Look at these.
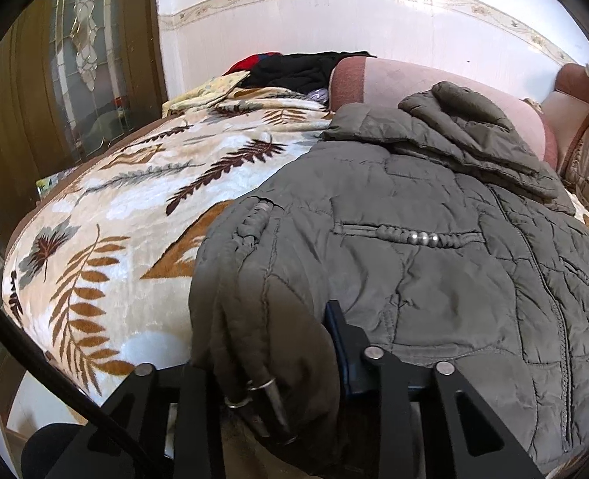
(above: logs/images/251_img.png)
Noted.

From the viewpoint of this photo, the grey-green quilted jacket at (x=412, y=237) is 0.16 m away.
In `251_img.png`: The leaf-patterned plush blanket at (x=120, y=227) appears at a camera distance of 0.22 m.
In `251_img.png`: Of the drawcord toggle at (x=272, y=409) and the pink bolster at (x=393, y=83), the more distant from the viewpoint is the pink bolster.
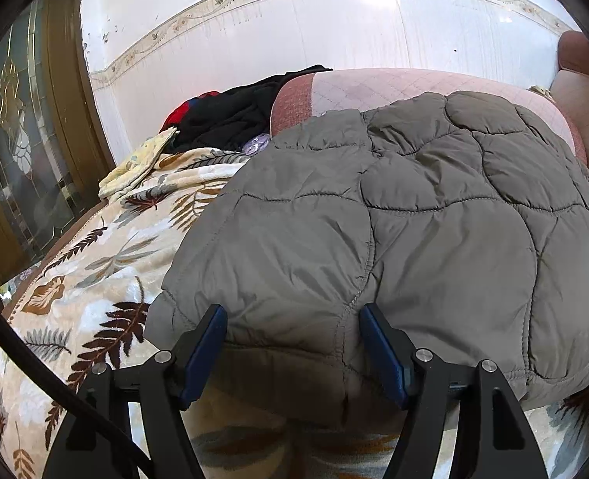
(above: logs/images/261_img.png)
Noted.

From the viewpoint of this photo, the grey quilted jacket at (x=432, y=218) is 0.12 m away.
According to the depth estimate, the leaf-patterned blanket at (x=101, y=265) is 0.29 m from the camera.
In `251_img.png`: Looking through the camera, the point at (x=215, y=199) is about 0.24 m away.
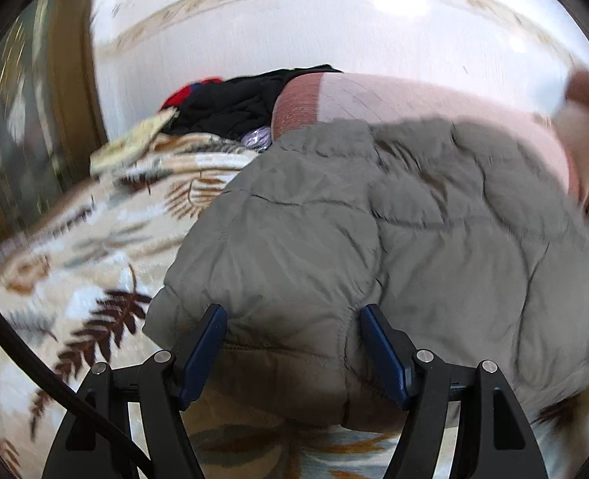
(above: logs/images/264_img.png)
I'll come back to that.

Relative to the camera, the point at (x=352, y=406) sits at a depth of 0.09 m.
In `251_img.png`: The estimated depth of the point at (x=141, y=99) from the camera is 0.83 m.
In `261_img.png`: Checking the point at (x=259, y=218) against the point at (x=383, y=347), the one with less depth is the point at (x=383, y=347).
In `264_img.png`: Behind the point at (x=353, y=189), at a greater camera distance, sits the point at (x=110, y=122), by 0.57 m.
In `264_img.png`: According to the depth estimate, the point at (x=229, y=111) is 0.51 m from the camera.
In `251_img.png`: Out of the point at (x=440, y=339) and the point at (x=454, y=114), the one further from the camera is the point at (x=454, y=114).
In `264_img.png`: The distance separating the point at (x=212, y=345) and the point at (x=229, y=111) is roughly 0.57 m.
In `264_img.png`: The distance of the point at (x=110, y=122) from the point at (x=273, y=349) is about 1.18 m.
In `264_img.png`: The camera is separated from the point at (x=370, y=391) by 0.09 m.
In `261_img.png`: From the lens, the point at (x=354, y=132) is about 0.23 m away.
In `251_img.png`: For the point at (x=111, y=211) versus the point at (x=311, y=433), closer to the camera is the point at (x=311, y=433).
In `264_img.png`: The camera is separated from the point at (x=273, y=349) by 0.10 m.
